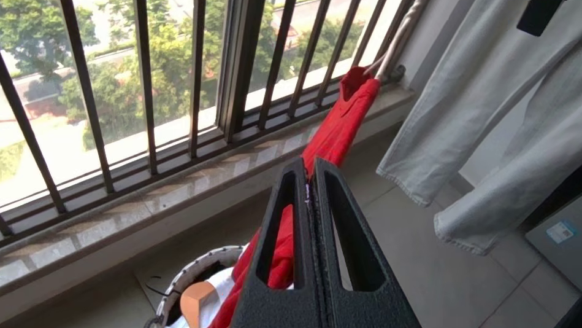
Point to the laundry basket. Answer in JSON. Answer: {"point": [168, 312]}
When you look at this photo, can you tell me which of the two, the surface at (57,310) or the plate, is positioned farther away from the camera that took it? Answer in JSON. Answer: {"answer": null}
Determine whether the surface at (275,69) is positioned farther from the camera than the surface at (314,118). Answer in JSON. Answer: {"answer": false}
